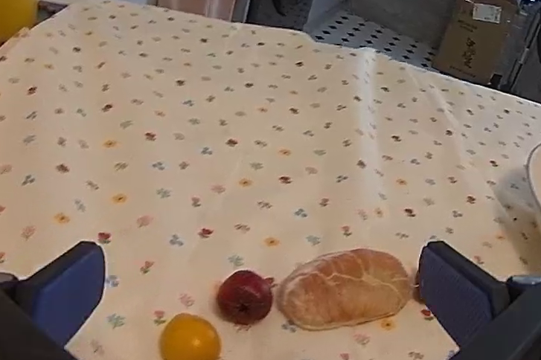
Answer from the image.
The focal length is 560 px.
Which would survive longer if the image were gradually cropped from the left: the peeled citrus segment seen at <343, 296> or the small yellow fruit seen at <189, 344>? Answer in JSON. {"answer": "the peeled citrus segment"}
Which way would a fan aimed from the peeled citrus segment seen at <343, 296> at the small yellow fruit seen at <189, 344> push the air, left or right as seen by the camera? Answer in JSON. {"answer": "left"}
